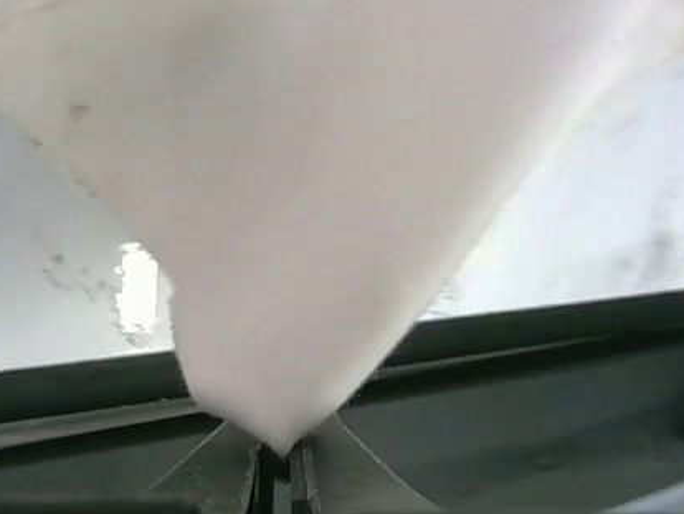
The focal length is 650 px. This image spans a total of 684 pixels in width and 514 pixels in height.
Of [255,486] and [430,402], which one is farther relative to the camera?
[430,402]

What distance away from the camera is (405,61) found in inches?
6.49

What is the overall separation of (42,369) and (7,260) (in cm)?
3.5

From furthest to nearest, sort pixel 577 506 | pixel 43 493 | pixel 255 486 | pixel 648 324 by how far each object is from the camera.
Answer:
pixel 577 506 → pixel 648 324 → pixel 43 493 → pixel 255 486

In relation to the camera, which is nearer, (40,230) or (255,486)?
(255,486)

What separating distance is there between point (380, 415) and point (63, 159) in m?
0.16

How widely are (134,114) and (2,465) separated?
0.11 metres

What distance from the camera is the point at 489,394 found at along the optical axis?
0.29 meters

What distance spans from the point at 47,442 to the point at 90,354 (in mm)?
32

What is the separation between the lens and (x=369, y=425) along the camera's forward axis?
25.6 centimetres

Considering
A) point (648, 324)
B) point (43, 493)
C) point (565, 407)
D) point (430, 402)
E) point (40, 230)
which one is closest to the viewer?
point (40, 230)

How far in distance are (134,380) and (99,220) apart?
0.177 ft

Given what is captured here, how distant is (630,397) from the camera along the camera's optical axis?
0.36m

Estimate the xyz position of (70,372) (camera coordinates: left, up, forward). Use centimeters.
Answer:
(8.0, -3.4, 18.2)

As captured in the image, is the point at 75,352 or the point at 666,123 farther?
the point at 666,123

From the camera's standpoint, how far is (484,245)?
253mm

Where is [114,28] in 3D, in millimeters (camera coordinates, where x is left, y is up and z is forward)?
(55, 55, 156)

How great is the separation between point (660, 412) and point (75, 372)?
33.5 cm

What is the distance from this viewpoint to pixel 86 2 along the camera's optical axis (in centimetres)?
15.1

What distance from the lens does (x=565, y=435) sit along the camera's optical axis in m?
0.34

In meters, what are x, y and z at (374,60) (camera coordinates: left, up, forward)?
(-0.008, 0.048, 0.165)

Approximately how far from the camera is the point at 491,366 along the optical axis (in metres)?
0.29

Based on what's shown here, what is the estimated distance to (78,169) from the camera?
16.2 cm
